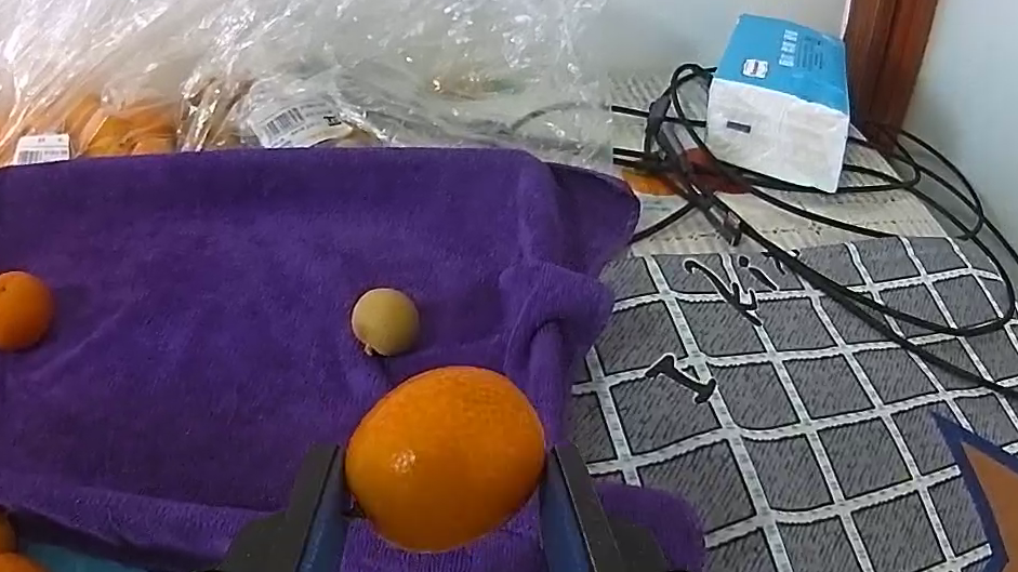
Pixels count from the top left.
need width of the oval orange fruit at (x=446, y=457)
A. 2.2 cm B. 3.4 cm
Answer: B
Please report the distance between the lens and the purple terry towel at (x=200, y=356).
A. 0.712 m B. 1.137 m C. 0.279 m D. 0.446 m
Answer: C
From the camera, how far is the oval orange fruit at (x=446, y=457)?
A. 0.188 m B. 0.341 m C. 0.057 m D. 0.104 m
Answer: D
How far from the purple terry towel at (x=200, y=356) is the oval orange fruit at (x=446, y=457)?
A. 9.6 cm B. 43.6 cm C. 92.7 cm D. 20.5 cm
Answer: D
